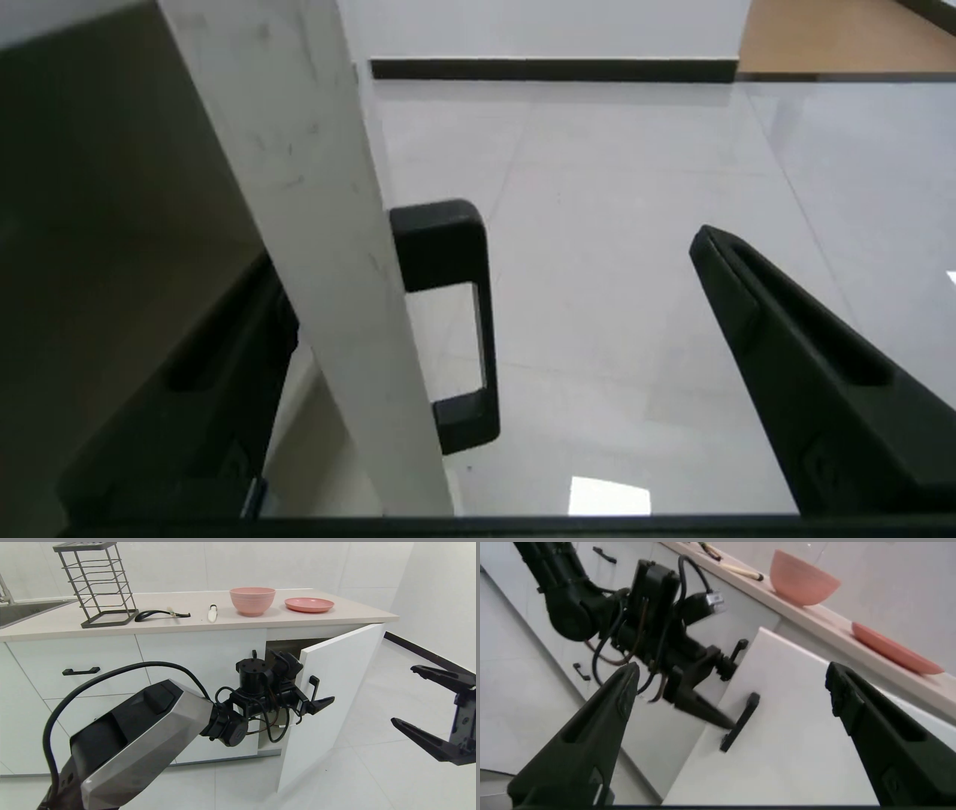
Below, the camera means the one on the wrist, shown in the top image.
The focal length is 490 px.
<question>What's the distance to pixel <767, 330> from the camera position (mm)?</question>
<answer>95 millimeters</answer>
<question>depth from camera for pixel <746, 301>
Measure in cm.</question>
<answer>10.1 centimeters</answer>
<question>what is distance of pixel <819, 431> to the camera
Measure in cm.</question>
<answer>8.0 centimeters</answer>
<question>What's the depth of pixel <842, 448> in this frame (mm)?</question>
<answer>75 millimeters</answer>
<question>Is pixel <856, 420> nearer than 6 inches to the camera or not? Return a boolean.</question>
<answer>True</answer>
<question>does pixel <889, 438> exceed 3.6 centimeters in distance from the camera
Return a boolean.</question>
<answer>True</answer>
